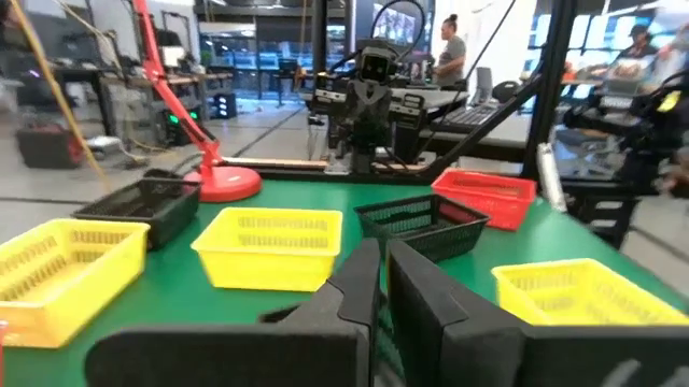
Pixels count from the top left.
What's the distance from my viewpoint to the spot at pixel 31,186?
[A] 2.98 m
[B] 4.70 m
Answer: [A] 2.98 m
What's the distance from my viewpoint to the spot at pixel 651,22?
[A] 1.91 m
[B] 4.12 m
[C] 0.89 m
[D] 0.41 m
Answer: [B] 4.12 m
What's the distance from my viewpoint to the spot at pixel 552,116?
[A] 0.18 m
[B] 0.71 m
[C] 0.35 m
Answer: [B] 0.71 m
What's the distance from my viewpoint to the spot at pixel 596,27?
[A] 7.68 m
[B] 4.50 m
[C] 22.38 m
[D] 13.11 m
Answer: [B] 4.50 m
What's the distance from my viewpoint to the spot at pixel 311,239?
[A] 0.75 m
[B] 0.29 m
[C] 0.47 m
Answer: [C] 0.47 m
